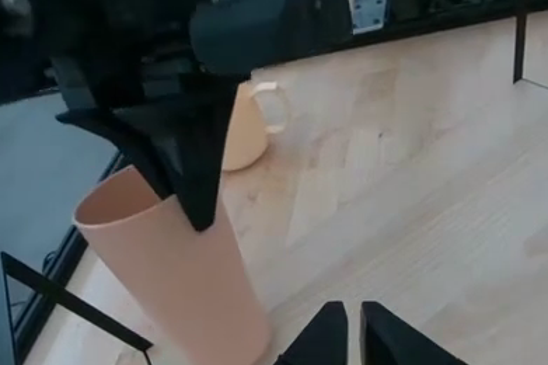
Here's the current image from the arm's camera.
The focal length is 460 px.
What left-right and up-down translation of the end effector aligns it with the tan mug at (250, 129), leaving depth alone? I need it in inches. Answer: 3.1 left; 0.2 up
